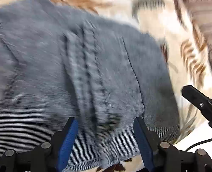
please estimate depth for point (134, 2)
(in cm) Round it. 28 centimeters
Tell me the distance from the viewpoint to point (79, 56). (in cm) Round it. 15 centimeters
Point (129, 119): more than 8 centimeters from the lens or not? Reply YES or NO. YES
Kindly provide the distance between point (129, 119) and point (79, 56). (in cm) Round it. 9 centimeters
